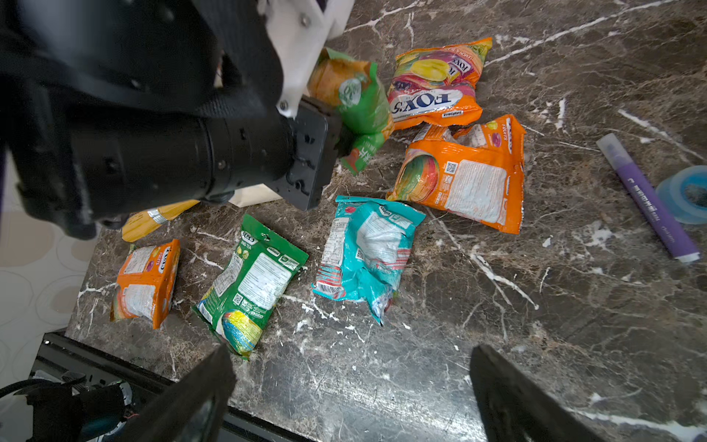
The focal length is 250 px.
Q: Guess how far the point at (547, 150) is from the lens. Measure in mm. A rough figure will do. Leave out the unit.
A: 298
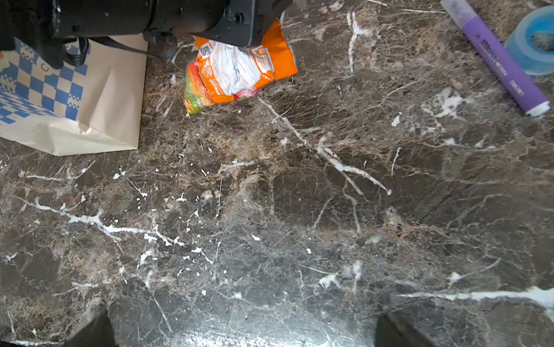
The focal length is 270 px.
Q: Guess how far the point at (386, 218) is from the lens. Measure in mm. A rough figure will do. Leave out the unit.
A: 271
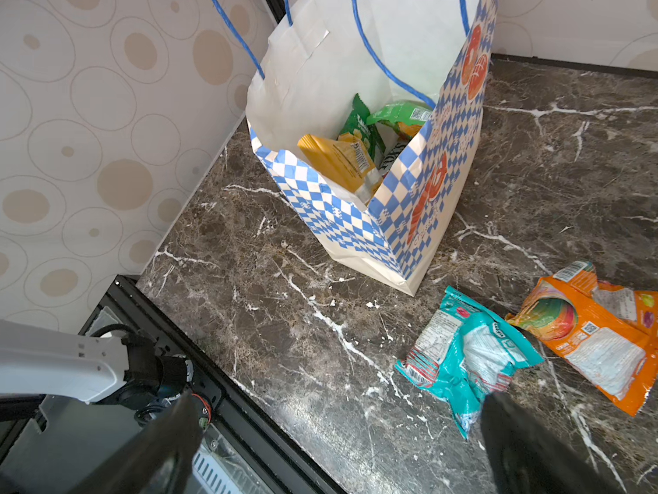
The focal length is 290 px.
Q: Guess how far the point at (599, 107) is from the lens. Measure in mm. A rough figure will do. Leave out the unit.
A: 435
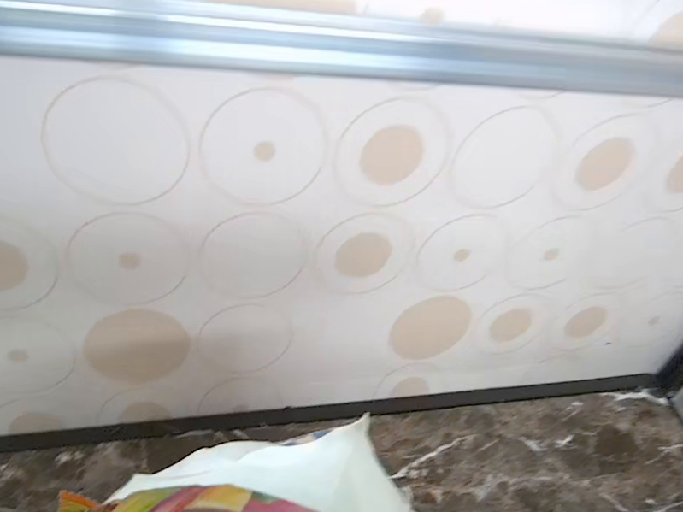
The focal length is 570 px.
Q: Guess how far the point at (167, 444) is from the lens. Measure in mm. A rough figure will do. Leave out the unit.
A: 618
